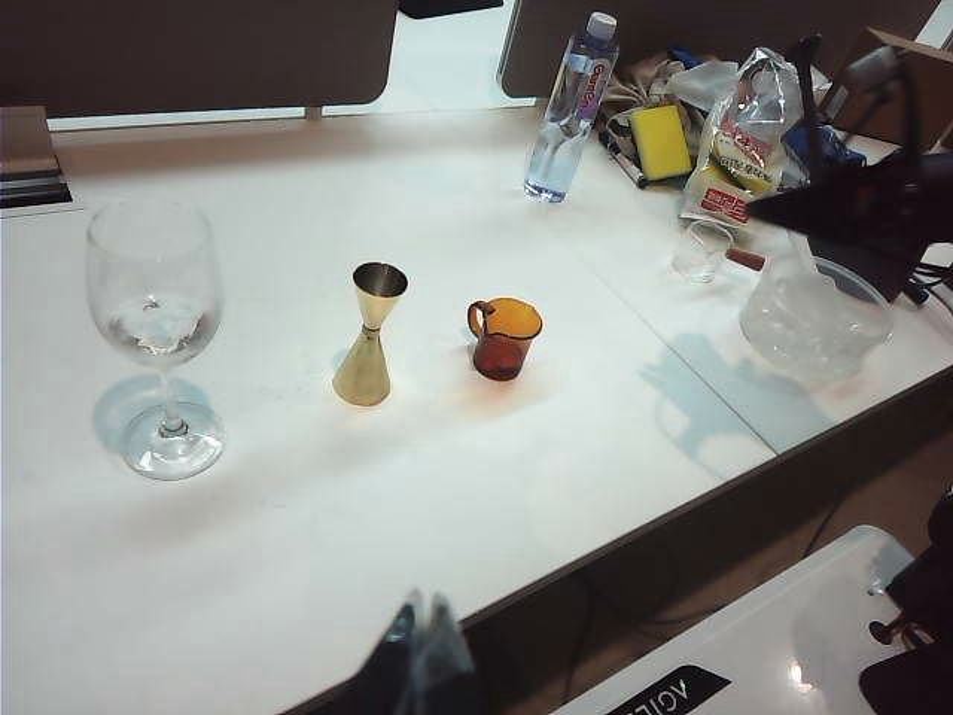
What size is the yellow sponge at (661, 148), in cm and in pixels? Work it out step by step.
Real size ≈ 10.4 cm
Opposite edges: (651, 109), (668, 176)
Size in pixels = √((668 - 651)² + (176 - 109)²) = 69 px
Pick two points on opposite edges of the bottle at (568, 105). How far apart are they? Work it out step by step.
Real size ≈ 5.8 cm
Opposite edges: (550, 99), (594, 114)
Size in pixels = √((594 - 550)² + (114 - 99)²) = 46 px
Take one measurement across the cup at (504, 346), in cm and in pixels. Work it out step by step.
Real size ≈ 8.0 cm
Opposite edges: (504, 298), (504, 380)
Size in pixels = 380 - 298 = 82 px
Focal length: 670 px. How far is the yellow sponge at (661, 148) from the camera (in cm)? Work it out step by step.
Depth = focal length × real size / size in pixels = 670 × 10.4 / 69 = 101.0 cm
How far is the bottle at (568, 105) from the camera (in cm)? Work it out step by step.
Depth = focal length × real size / size in pixels = 670 × 5.8 / 46 = 84.5 cm
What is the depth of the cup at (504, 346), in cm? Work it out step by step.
Depth = focal length × real size / size in pixels = 670 × 8.0 / 82 = 65.4 cm
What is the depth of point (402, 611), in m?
0.462
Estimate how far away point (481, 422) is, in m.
0.621
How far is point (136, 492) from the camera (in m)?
0.496
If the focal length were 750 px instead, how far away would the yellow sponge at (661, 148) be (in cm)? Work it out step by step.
Depth = focal length × real size / size in pixels = 750 × 10.4 / 69 = 113.0 cm
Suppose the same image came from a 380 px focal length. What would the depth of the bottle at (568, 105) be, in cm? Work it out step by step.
Depth = focal length × real size / size in pixels = 380 × 5.8 / 46 = 47.9 cm
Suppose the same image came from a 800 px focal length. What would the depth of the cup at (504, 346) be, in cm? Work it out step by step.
Depth = focal length × real size / size in pixels = 800 × 8.0 / 82 = 78.0 cm
